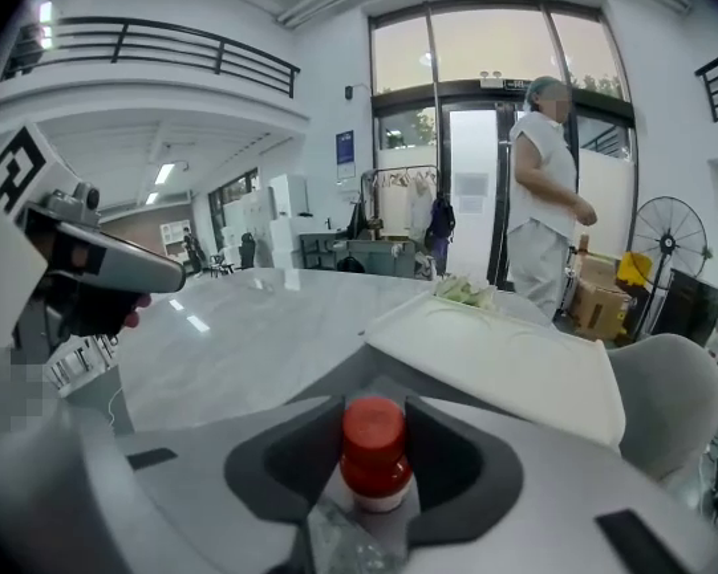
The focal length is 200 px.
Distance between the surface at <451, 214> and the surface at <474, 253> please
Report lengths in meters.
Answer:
That's roughly 0.68 m.
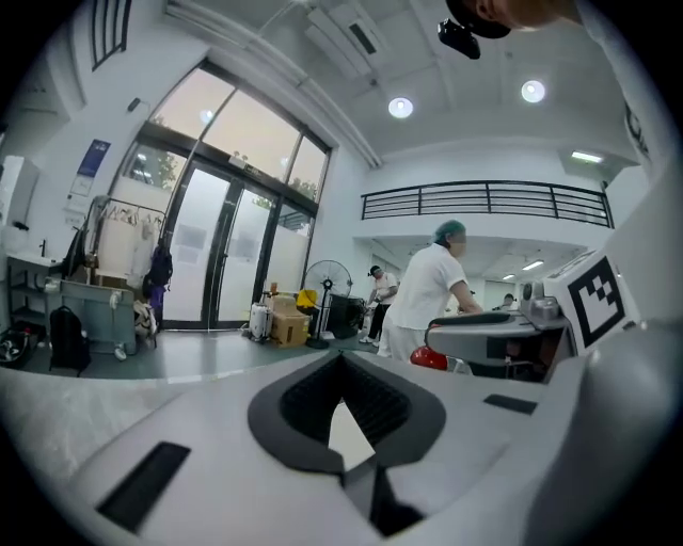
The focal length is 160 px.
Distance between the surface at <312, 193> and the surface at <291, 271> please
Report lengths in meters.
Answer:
That's roughly 1.88 m.
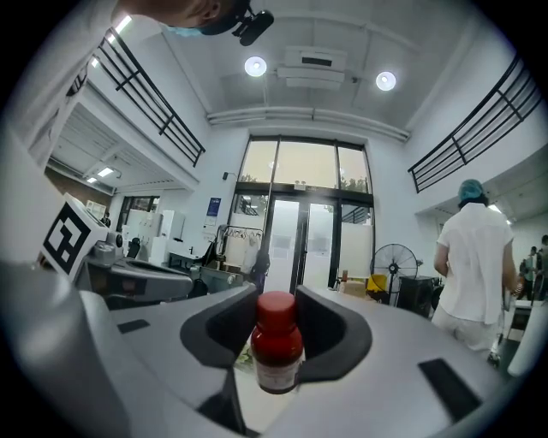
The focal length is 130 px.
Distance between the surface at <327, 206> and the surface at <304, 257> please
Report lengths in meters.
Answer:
That's roughly 1.32 m.
